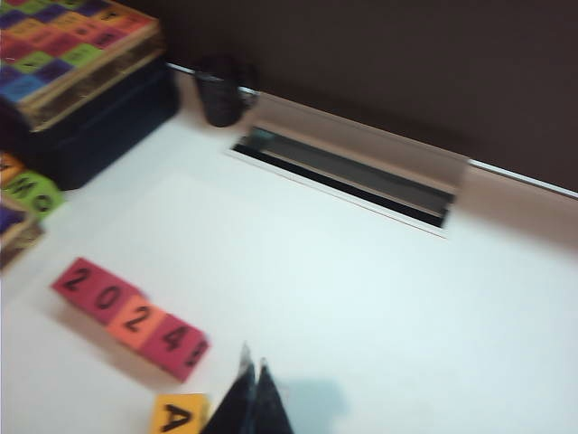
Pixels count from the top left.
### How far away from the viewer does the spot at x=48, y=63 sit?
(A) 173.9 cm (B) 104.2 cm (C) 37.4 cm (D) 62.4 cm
(D)

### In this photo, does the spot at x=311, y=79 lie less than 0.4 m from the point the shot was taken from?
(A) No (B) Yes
(A)

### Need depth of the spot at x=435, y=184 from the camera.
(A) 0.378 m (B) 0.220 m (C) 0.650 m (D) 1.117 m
(C)

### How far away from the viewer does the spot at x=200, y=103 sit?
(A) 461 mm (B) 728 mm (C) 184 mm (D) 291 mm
(B)

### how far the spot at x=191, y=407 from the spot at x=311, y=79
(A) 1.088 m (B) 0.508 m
(B)

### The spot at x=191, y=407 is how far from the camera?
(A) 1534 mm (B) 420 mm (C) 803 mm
(B)

